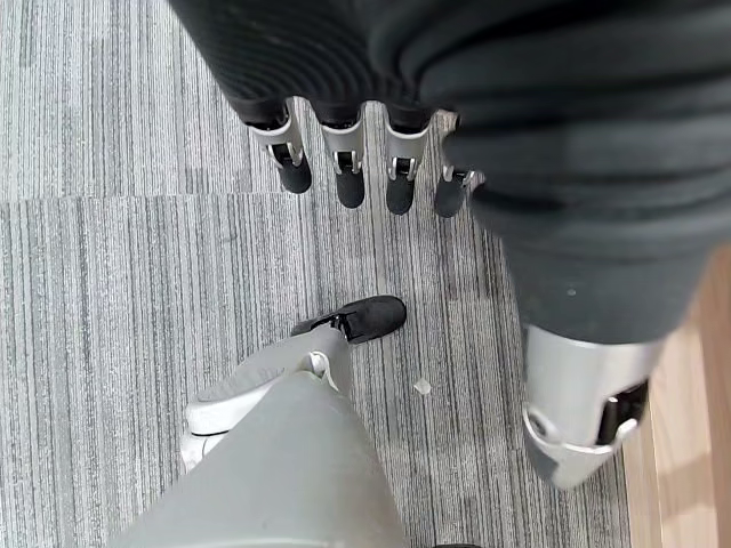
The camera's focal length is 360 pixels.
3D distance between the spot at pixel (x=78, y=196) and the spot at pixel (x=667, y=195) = 71.3 centimetres
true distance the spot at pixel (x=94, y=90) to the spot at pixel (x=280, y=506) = 71.8 centimetres
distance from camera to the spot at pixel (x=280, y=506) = 10.0 centimetres
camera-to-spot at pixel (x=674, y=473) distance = 56.5 centimetres
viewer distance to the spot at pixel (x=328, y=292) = 57.8 centimetres
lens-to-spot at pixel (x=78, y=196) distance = 55.1 centimetres
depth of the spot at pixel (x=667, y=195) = 5.3 centimetres
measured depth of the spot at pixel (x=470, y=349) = 60.0 centimetres
